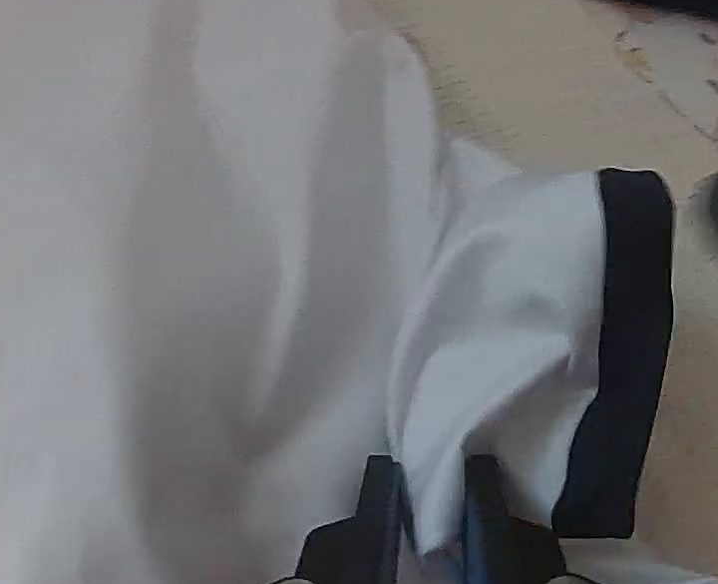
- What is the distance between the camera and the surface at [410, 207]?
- Close to 17 centimetres.
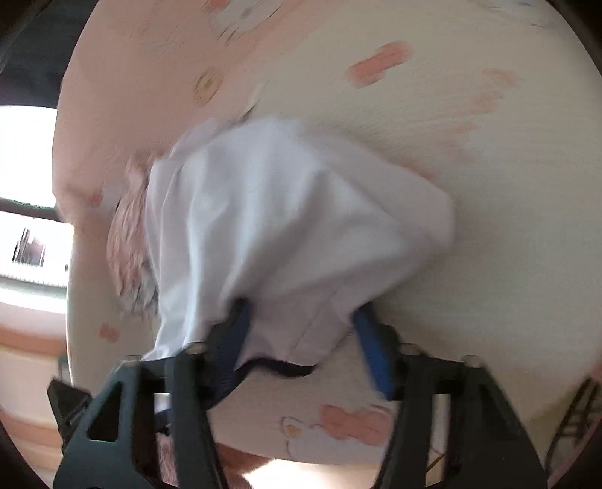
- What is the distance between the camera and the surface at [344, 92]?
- Close to 14 centimetres.
